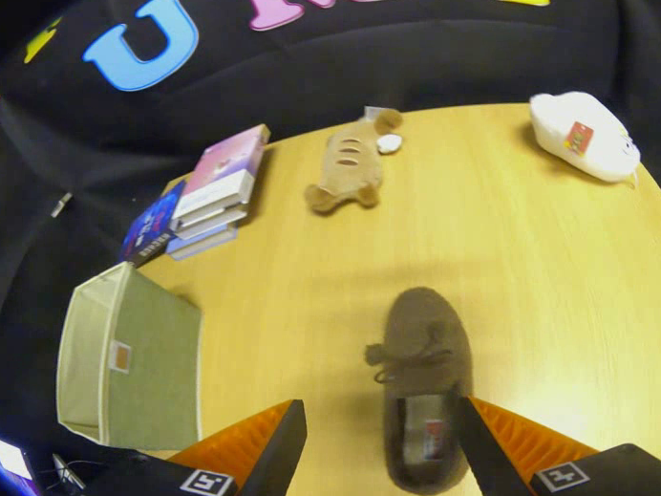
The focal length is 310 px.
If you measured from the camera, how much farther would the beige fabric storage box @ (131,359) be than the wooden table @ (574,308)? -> About 5.6 cm
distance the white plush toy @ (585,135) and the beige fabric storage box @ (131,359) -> About 66.2 cm
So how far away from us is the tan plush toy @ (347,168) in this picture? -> About 47.5 cm
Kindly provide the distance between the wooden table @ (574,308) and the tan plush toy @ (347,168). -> About 38.7 cm
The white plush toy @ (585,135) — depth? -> About 27.6 cm
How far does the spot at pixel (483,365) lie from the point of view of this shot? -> About 27.6 cm
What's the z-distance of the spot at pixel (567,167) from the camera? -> About 37.6 cm
